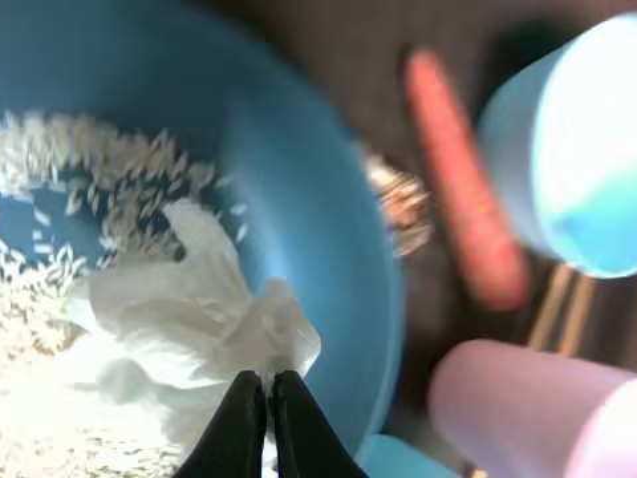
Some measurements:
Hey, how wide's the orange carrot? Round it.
Approximately 2 centimetres.
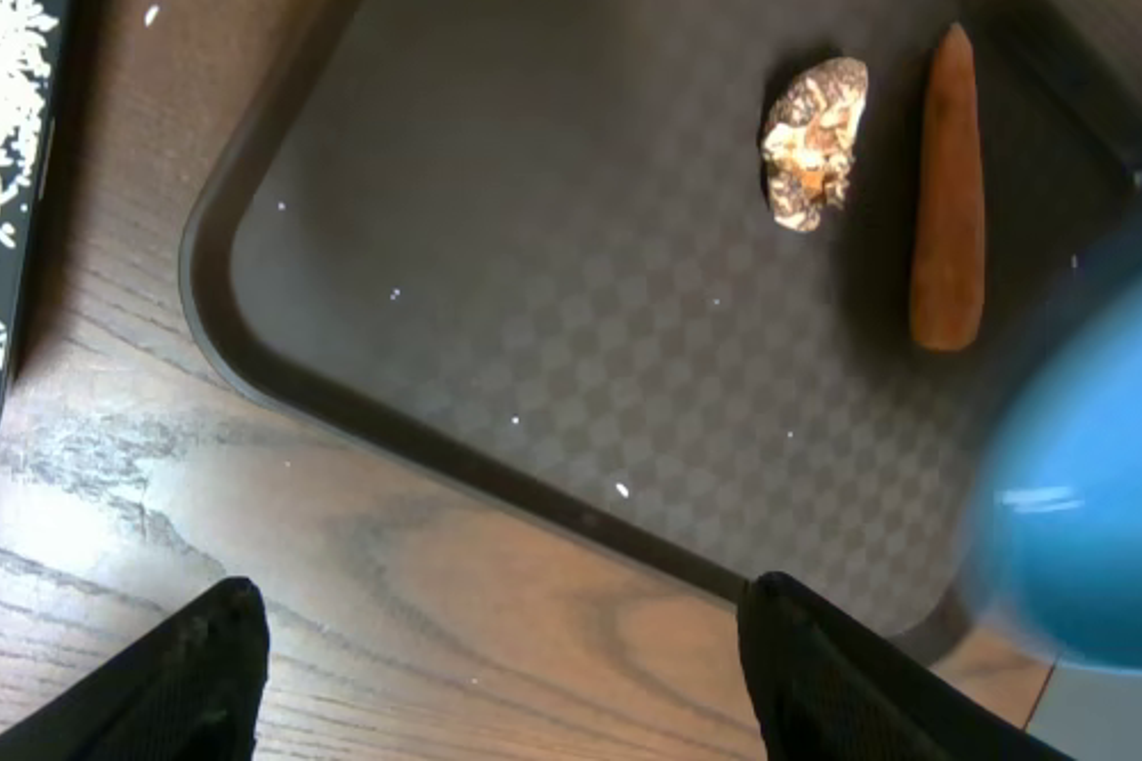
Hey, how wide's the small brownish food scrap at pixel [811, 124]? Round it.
Approximately 3 centimetres.
